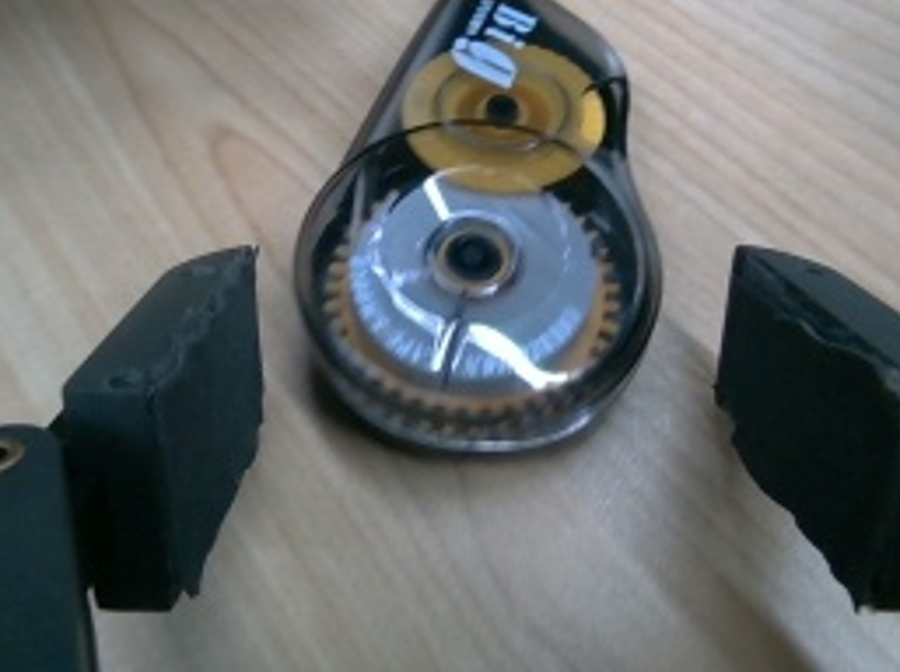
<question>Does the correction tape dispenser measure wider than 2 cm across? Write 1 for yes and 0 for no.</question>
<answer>1</answer>
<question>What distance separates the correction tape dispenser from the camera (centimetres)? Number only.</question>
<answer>10.0</answer>
